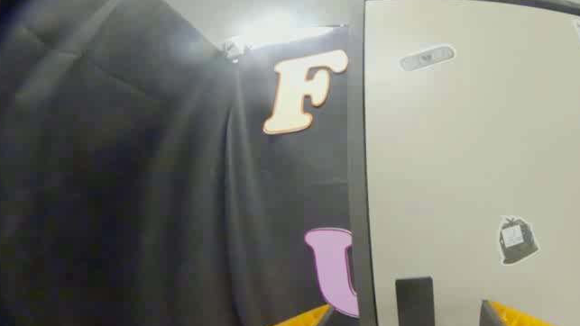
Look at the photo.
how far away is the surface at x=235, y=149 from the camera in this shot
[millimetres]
Around 1000 mm.

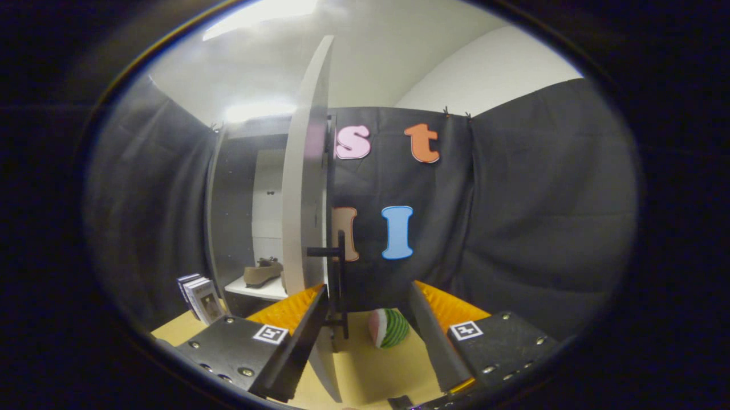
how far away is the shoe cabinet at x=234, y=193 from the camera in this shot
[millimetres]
Around 535 mm.

